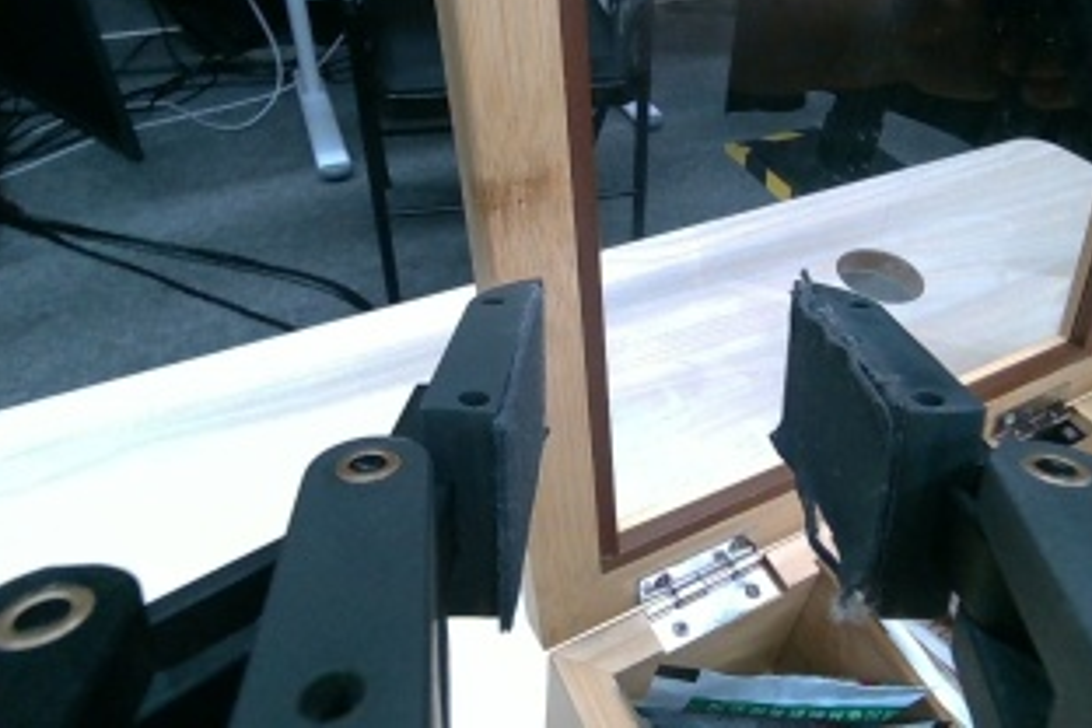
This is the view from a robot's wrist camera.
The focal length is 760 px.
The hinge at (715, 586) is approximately 0.018 m in width.
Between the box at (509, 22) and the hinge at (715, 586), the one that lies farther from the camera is the hinge.
